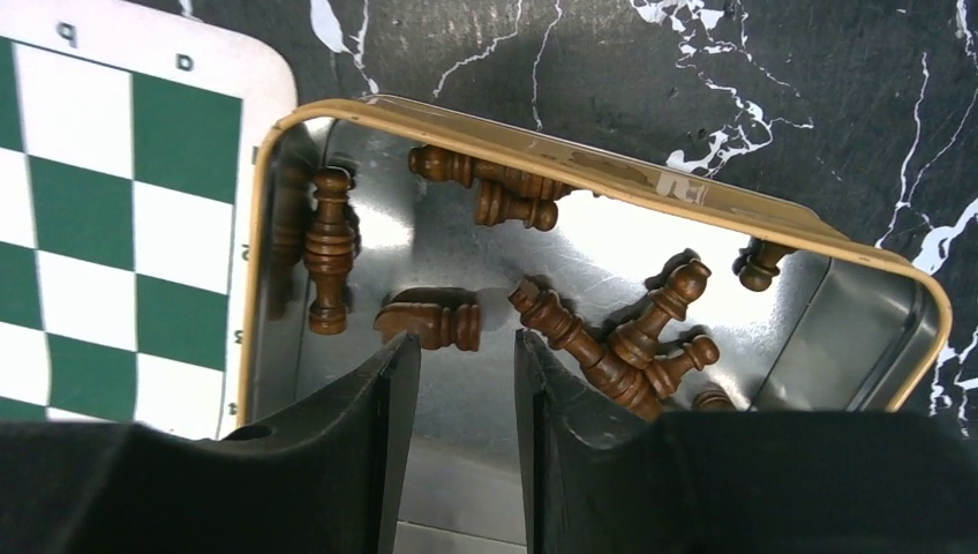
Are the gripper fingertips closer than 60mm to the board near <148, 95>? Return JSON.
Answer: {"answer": false}
